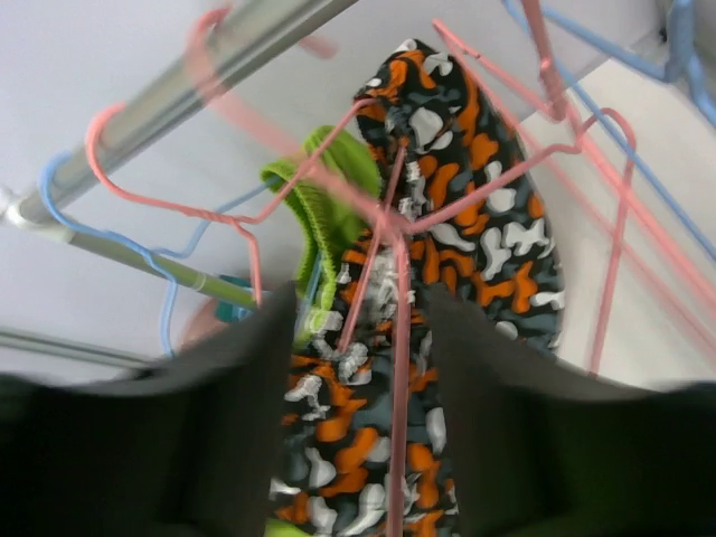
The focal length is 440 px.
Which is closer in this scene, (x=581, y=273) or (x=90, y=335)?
(x=581, y=273)

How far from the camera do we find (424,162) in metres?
0.40

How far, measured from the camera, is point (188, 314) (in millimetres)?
821

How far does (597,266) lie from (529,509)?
0.57 metres

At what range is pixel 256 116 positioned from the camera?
1.823ft

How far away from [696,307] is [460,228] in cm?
28.3

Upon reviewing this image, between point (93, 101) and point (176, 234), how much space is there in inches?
8.92

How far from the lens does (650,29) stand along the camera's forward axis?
0.51 metres

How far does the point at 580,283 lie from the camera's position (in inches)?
21.94

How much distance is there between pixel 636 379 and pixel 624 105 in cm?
38.6

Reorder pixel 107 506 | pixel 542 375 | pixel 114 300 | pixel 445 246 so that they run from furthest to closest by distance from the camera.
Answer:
1. pixel 114 300
2. pixel 445 246
3. pixel 542 375
4. pixel 107 506

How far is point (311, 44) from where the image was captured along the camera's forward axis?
0.50 metres

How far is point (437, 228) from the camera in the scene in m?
0.43

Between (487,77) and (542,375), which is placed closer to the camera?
(542,375)

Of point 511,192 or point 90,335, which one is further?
point 90,335

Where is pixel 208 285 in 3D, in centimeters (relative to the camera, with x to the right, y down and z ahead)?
(-15.4, 2.2, 45.4)

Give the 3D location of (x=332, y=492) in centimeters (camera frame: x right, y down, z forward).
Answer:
(-1.5, 15.8, 29.2)

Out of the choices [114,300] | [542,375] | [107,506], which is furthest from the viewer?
[114,300]

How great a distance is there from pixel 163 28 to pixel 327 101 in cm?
20.2

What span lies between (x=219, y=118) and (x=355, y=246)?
12.27 inches

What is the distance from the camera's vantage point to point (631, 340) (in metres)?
0.49

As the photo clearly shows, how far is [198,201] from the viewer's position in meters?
0.63

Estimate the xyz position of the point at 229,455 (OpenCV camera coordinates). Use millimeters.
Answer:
(-23, 35, 79)
